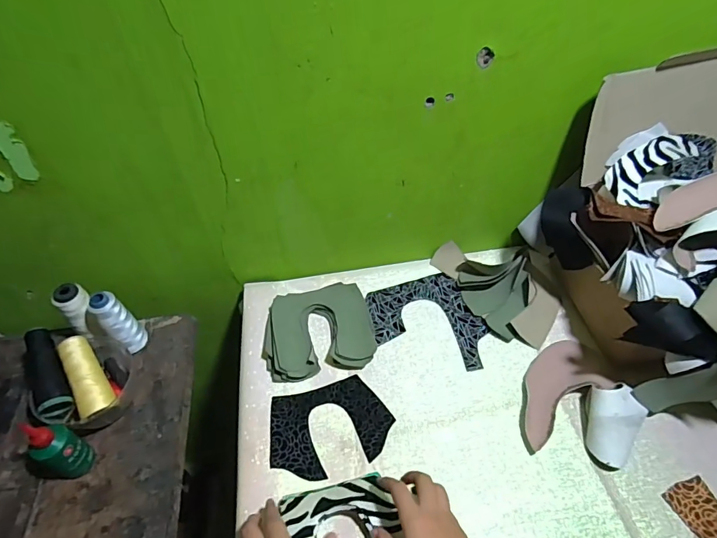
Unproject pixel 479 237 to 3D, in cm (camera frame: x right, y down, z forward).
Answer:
(20.2, -5.2, 73.3)

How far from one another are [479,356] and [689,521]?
0.288 meters

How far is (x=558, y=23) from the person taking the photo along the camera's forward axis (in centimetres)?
49.0

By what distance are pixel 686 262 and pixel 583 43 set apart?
27.8cm

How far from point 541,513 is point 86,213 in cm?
68.0

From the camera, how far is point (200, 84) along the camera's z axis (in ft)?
1.584

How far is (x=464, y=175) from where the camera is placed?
624 mm

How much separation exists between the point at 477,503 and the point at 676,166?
0.524 metres

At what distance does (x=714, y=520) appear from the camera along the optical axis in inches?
18.94

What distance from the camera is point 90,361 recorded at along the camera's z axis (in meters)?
0.581

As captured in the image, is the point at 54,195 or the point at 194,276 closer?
the point at 54,195

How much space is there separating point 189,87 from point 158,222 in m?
0.205

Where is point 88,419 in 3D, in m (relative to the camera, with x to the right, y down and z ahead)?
(-0.334, 0.187, 0.547)

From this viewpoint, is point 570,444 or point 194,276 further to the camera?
point 194,276

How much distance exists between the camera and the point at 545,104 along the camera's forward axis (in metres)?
0.560

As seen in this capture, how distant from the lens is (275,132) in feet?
1.773

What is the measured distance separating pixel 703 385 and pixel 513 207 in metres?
0.331

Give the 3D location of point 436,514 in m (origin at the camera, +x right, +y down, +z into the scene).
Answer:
(0.078, 0.245, 0.439)

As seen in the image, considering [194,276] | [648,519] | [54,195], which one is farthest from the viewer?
[194,276]

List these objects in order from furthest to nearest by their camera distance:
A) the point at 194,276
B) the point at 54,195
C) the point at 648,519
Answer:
1. the point at 194,276
2. the point at 54,195
3. the point at 648,519

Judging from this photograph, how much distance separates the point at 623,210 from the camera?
0.546 m

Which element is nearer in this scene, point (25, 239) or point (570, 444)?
point (570, 444)

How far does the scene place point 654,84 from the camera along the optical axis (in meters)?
0.547
